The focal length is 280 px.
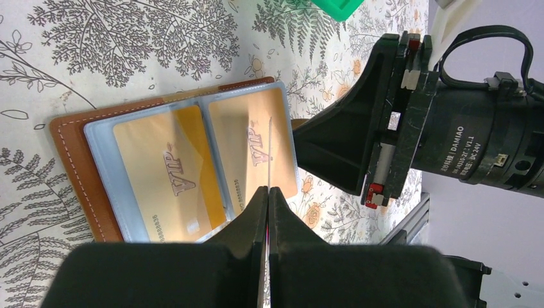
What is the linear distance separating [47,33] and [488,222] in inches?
32.18

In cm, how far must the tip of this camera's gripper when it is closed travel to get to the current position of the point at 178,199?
5.8

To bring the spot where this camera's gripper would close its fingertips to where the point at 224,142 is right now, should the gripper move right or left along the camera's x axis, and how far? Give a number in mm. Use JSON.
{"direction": "left", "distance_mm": 31}

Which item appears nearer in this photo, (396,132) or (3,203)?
(3,203)

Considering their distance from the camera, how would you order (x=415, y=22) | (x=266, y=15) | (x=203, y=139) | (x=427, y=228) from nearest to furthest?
(x=203, y=139) → (x=266, y=15) → (x=415, y=22) → (x=427, y=228)

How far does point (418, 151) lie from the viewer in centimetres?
15.9

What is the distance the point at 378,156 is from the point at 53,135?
0.547ft

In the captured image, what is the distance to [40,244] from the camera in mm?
129

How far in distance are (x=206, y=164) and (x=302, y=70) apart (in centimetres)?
14.5

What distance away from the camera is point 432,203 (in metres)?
0.713

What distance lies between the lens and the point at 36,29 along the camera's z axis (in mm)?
122

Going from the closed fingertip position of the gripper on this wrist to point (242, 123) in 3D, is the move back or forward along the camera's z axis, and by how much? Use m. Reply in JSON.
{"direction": "forward", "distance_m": 0.042}

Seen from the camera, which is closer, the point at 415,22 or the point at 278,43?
the point at 278,43

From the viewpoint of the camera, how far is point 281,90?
0.659ft

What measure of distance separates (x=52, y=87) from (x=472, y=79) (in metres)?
0.715

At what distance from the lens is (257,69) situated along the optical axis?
0.734 feet

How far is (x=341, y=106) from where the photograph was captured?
17.4cm

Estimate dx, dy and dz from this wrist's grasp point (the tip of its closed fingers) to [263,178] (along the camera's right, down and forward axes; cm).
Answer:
(-0.5, -0.2, 6.1)

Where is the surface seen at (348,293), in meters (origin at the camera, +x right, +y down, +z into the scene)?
(0.008, 0.015, 0.030)

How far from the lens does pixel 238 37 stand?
0.207m

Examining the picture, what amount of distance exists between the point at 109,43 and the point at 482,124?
0.659ft

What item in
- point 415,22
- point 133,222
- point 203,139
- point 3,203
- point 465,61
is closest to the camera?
point 3,203

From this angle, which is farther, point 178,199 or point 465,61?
point 465,61

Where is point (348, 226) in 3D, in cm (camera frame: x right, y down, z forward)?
(10.2, 9.4, 37.3)

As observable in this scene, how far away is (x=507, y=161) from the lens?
143 mm

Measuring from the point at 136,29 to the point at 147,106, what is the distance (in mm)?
43

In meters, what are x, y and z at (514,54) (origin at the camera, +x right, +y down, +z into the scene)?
(0.474, -0.202, 0.537)
